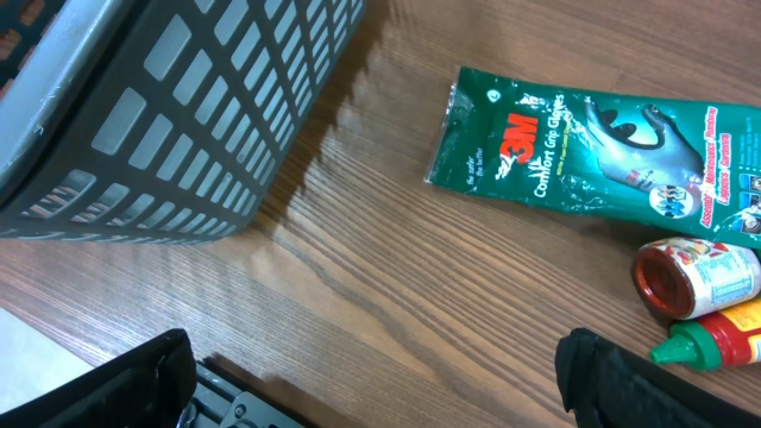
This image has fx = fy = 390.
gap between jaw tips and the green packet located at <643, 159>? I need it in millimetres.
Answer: 351 millimetres
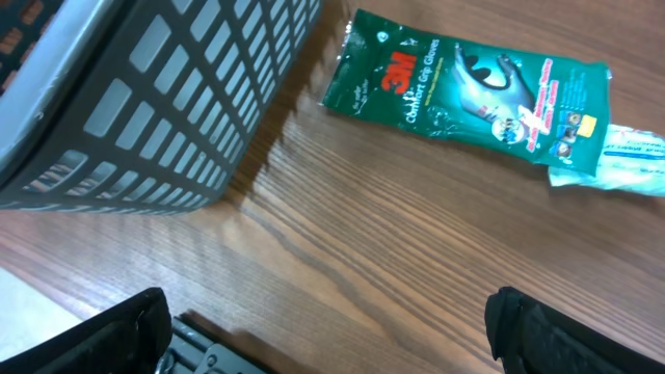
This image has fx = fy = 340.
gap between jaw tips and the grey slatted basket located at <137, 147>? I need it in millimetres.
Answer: 152 millimetres
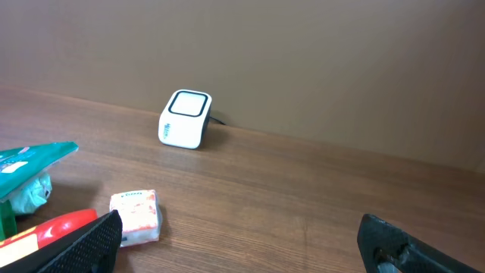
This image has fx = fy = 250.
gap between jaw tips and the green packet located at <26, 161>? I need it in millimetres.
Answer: 316 millimetres
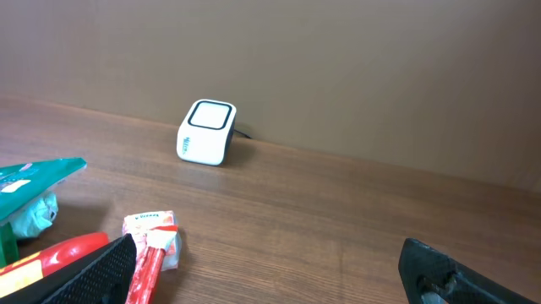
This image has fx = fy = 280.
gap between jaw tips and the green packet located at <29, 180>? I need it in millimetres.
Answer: 314 millimetres
